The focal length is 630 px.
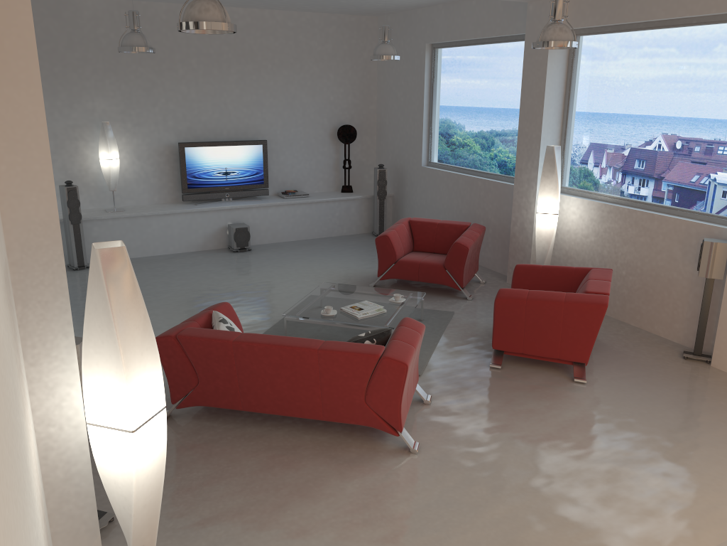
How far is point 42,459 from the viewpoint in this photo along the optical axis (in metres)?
2.73

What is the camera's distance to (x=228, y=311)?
506 centimetres

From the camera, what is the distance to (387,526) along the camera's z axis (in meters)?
3.54

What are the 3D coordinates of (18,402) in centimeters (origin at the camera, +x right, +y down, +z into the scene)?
(-110, 41, 200)

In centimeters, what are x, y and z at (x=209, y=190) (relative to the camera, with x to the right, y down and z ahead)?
(-236, -127, 964)

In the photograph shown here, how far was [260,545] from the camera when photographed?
3385 mm

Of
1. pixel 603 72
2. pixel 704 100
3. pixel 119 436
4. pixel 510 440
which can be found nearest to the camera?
pixel 119 436

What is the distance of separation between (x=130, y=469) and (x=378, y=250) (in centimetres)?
530

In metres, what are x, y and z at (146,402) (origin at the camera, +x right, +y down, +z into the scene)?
(-0.88, 0.52, 2.55)

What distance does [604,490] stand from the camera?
152 inches

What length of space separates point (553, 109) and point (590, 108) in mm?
413

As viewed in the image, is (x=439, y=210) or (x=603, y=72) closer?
(x=603, y=72)

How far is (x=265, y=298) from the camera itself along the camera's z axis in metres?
7.36

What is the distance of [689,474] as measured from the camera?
404cm

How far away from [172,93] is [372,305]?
5.19 meters

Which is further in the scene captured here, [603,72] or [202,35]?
[202,35]

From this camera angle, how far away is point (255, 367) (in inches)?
168

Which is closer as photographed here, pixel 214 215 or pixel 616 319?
pixel 616 319

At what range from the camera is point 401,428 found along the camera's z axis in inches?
166

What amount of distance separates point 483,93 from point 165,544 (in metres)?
6.94

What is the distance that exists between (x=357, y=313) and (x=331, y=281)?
215cm

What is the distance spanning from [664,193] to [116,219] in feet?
22.7

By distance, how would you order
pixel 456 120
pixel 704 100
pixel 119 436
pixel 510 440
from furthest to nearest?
1. pixel 456 120
2. pixel 704 100
3. pixel 510 440
4. pixel 119 436
